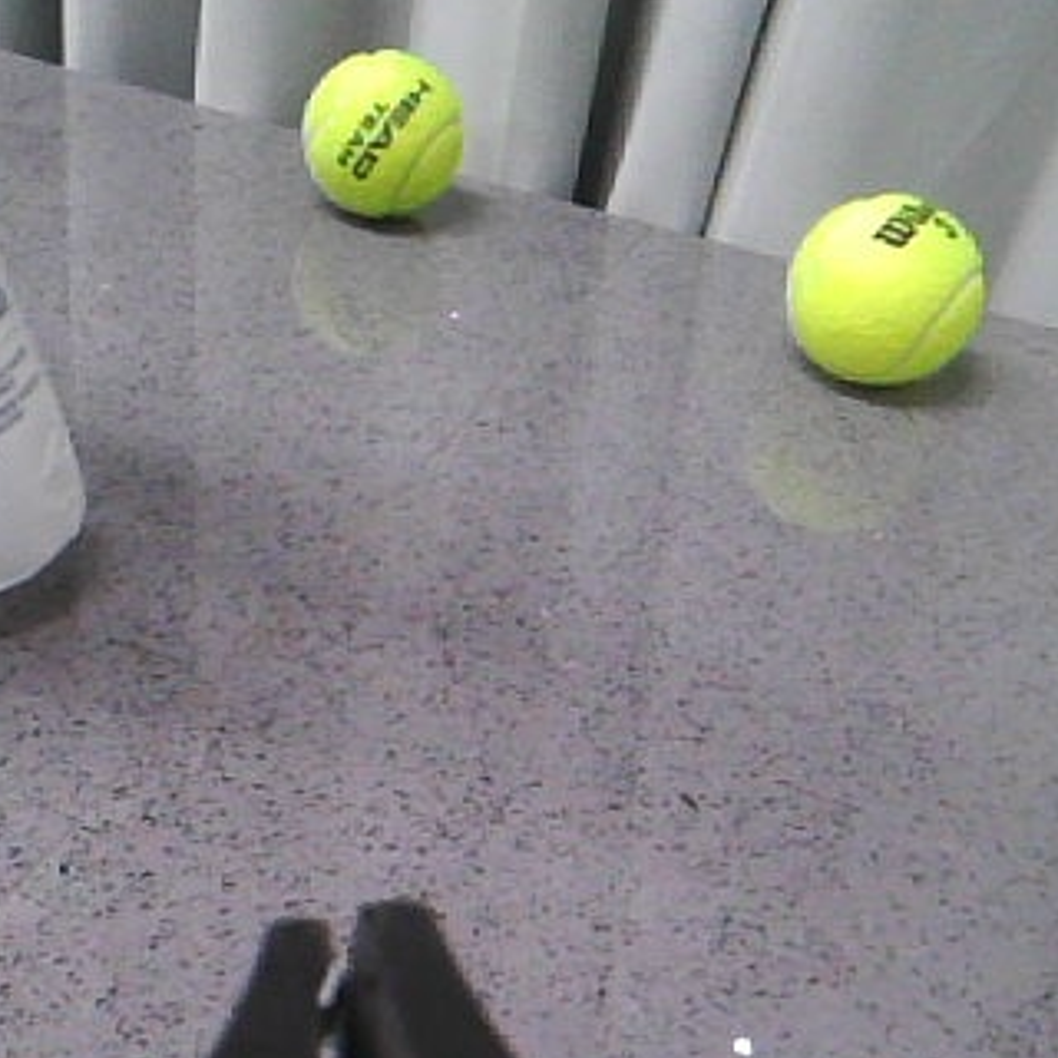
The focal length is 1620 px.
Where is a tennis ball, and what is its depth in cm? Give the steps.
Pixel: (881, 295)
Endpoints: (886, 193), (886, 385)
Size in the image = 385 - 193 = 192 px
Physical size ≈ 6.7 cm
Distance from the camera = focal length · physical size / size in the image = 1620 · 6.7 / 192 = 56.5 cm
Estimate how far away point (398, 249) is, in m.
0.66
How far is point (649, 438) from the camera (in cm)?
55.4
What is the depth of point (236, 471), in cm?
50.7
